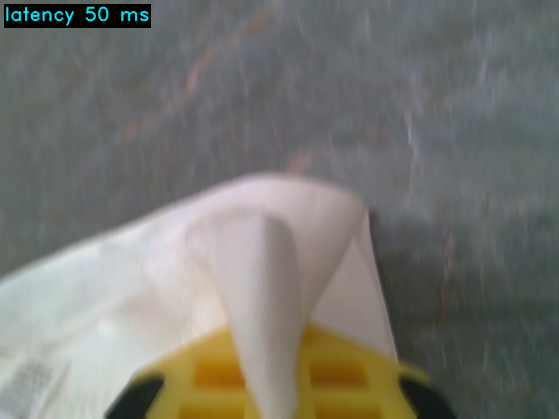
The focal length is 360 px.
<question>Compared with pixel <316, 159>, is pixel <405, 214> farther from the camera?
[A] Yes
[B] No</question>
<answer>[B] No</answer>
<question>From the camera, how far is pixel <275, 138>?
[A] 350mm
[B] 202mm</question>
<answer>[B] 202mm</answer>
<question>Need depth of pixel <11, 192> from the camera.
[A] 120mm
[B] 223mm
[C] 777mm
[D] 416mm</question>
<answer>[D] 416mm</answer>
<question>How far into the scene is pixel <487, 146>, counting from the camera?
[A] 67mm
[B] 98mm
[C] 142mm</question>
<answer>[C] 142mm</answer>
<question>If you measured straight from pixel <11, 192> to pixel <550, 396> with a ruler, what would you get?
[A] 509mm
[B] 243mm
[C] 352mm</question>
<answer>[A] 509mm</answer>
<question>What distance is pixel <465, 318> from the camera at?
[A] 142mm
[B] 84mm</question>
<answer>[A] 142mm</answer>
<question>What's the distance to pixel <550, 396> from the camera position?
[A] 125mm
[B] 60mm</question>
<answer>[A] 125mm</answer>
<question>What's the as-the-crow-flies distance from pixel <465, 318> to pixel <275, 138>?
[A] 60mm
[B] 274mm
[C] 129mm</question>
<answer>[C] 129mm</answer>
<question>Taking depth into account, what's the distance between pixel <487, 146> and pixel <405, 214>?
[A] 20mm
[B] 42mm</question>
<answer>[B] 42mm</answer>
